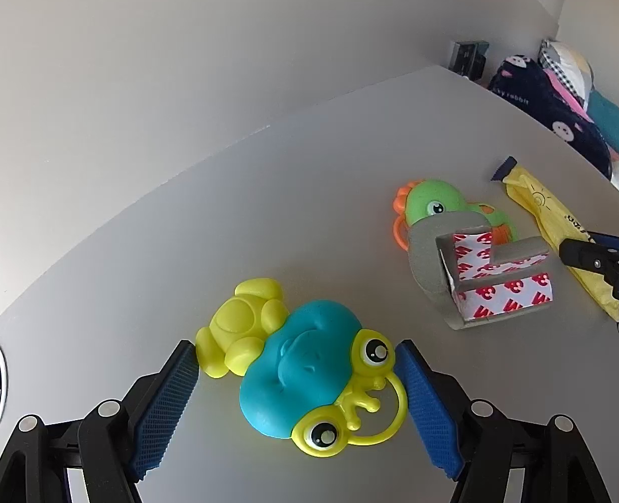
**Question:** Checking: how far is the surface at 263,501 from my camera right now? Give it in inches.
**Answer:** 3.6 inches

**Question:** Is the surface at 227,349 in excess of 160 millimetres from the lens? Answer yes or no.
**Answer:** no

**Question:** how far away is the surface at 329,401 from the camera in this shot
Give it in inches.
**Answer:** 3.6 inches

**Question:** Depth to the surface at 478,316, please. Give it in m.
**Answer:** 0.129 metres

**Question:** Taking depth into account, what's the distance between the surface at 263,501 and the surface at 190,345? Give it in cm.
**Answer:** 6.9 centimetres

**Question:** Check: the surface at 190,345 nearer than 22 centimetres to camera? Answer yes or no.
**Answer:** yes

